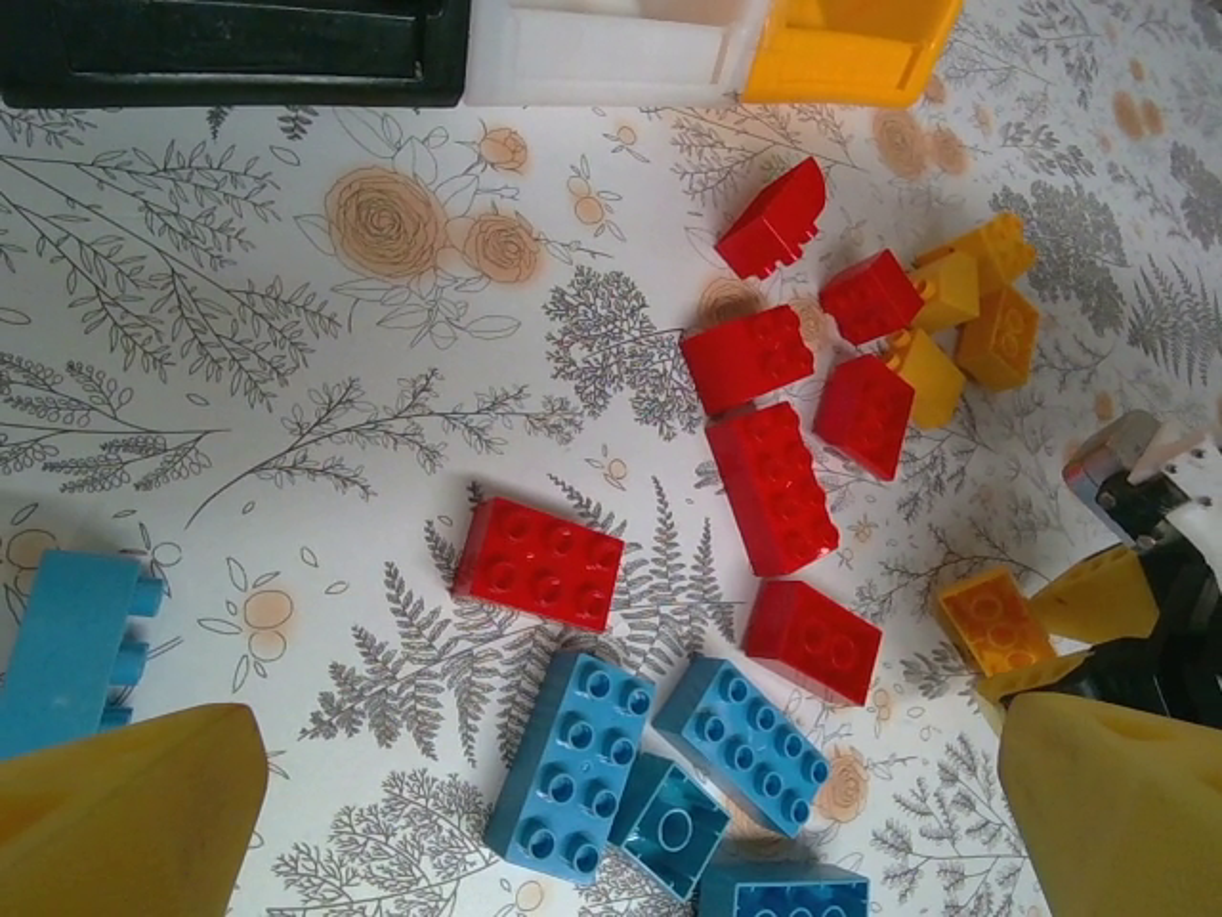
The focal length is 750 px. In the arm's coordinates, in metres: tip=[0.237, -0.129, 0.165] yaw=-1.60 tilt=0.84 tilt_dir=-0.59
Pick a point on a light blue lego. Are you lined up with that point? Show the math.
Light blue lego: pixel (69, 654)
Going straight down, the gripper lands at: (368, 679)
Offset right in the image ≈ -0.071 m
Offset up in the image ≈ 0.009 m
Image right, in the arm's axes = (cos(yaw), sin(yaw)) = (cos(-1.60), sin(-1.60)) = (-0.029, -1.000)
Image up, in the arm's axes = (-sin(yaw), cos(yaw)) = (1.000, -0.029)
Move = offset right × image right + offset up × image up = -0.071 × (-0.029, -1.000) + 0.009 × (1.000, -0.029) = (0.011, 0.071) m
Goal = tip + move = (0.237, -0.129) + (0.011, 0.071) = (0.248, -0.058) m
Distance to move = √(0.011² + 0.071²) = 0.072 m
Lined up (within 0.02 m)? 0.072 ≥ 0.02, so no
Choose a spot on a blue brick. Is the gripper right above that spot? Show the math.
Blue brick: pixel (548, 826)
Going straight down, the gripper lands at: (368, 679)
Offset right in the image ≈ 0.051 m
Offset up in the image ≈ -0.044 m
Image right, in the arm's axes = (cos(yaw), sin(yaw)) = (cos(-1.60), sin(-1.60)) = (-0.029, -1.000)
Image up, in the arm's axes = (-sin(yaw), cos(yaw)) = (1.000, -0.029)
Move = offset right × image right + offset up × image up = 0.051 × (-0.029, -1.000) + (-0.044) × (1.000, -0.029) = (-0.045, -0.050) m
Goal = tip + move = (0.237, -0.129) + (-0.045, -0.050) = (0.192, -0.179) m
Distance to move = √((-0.045)² + (-0.050)²) = 0.067 m
Lined up (within 0.02 m)? 0.067 ≥ 0.02, so no
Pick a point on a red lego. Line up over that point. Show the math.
Red lego: pixel (531, 562)
Going straight down, the gripper lands at: (368, 679)
Offset right in the image ≈ 0.044 m
Offset up in the image ≈ 0.034 m
Image right, in the arm's axes = (cos(yaw), sin(yaw)) = (cos(-1.60), sin(-1.60)) = (-0.029, -1.000)
Image up, in the arm's axes = (-sin(yaw), cos(yaw)) = (1.000, -0.029)
Move = offset right × image right + offset up × image up = 0.044 × (-0.029, -1.000) + 0.034 × (1.000, -0.029) = (0.033, -0.045) m
Goal = tip + move = (0.237, -0.129) + (0.033, -0.045) = (0.270, -0.174) m
Distance to move = √(0.033² + (-0.045)²) = 0.056 m
Lined up before the move (within 0.02 m)? 0.056 ≥ 0.02, so no
